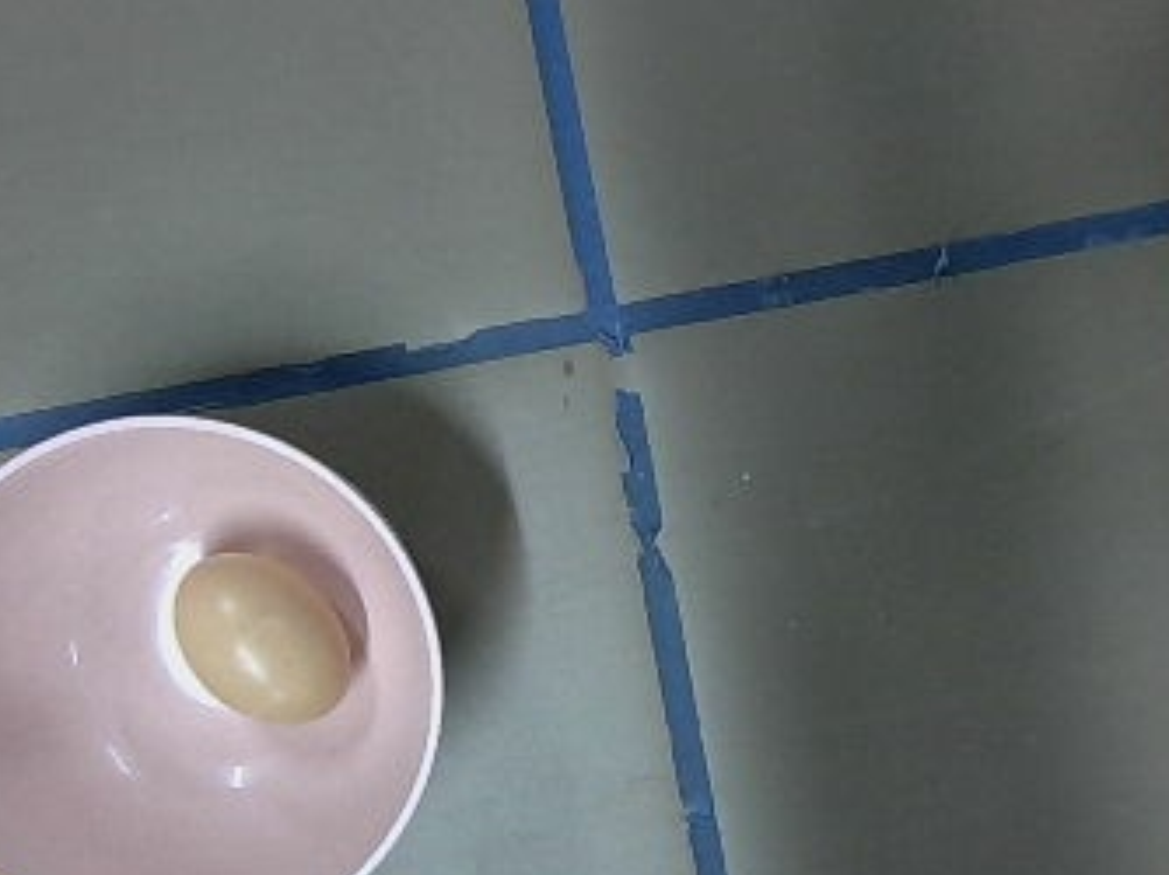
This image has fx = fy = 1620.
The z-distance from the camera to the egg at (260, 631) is 468 millimeters.
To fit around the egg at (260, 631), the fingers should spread 57 millimeters.
